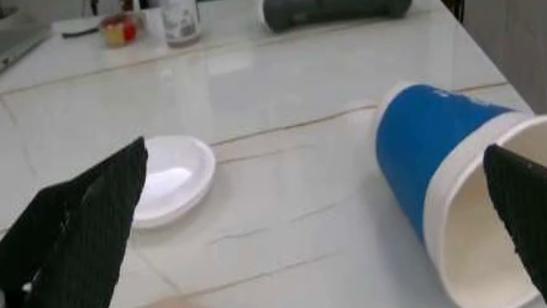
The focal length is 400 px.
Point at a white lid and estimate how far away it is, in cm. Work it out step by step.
Position in the image: (168, 176)
Edge pixels: (169, 222), (184, 135)
Span in pixels = √((184 − 169)² + (222 − 135)²) = 88 px
True span ≈ 7.5 cm
Distance from the camera = focal length × true span ÷ span in pixels = 400 × 7.5 ÷ 88 = 34.1 cm
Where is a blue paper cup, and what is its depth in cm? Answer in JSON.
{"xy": [461, 171], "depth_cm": 20.6}
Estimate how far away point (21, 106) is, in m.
0.52
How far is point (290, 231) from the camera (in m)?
0.29
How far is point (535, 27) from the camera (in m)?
1.28
